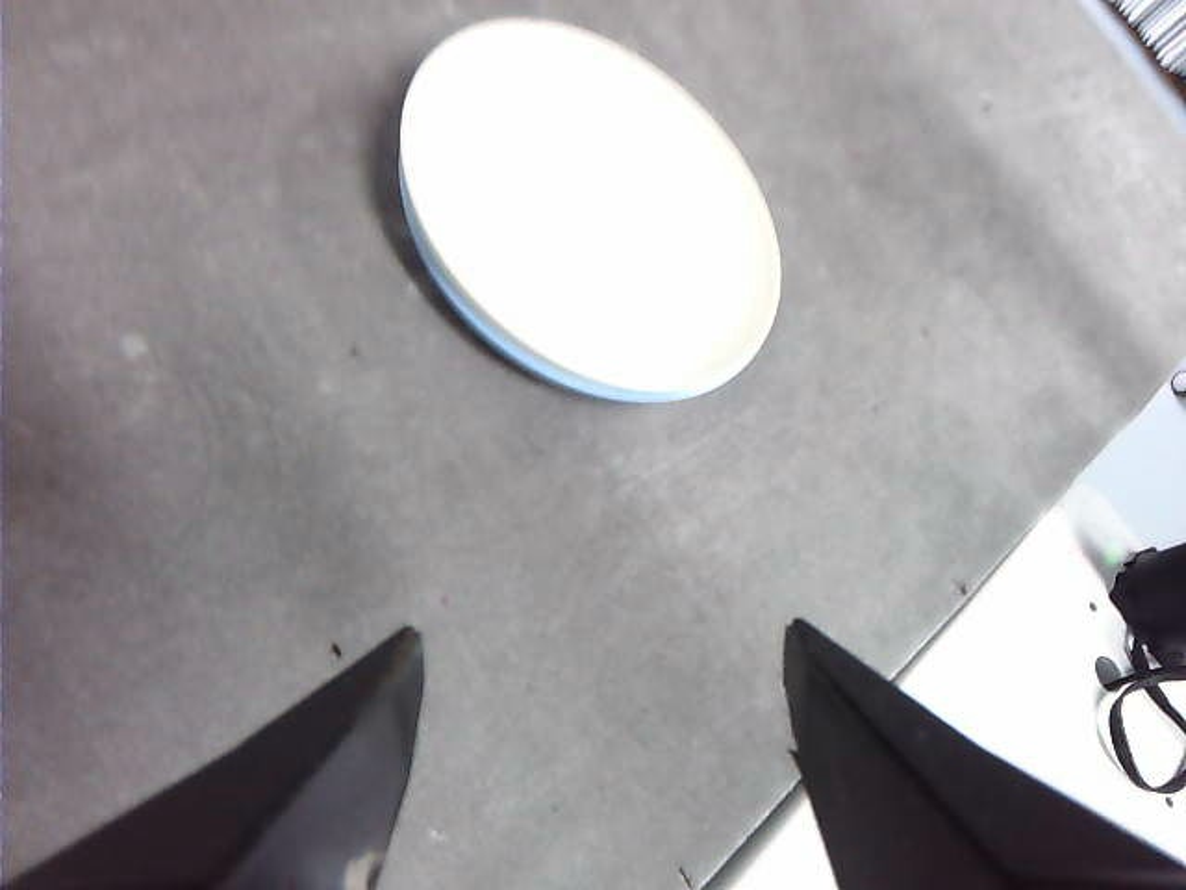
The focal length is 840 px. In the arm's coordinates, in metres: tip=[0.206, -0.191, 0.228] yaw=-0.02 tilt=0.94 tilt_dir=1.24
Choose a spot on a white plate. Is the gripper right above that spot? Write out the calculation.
White plate: pixel (590, 206)
Going straight down, the gripper lands at: (379, 813)
Error right in the picture ≈ 0.069 m
Error up in the picture ≈ 0.297 m
Picture right, in the arm's axes = (cos(yaw), sin(yaw)) = (cos(-0.02), sin(-0.02)) = (1.000, -0.020)
Picture up, in the arm's axes = (-sin(yaw), cos(yaw)) = (0.020, 1.000)
Move = error right × picture right + error up × picture up = 0.069 × (1.000, -0.020) + 0.297 × (0.020, 1.000) = (0.075, 0.296) m
Goal = tip + move = (0.206, -0.191) + (0.075, 0.296) = (0.281, 0.105) m
Length of the move = √(0.075² + 0.296²) = 0.305 m
Lined up (within 0.02 m)? 0.305 ≥ 0.02, so no
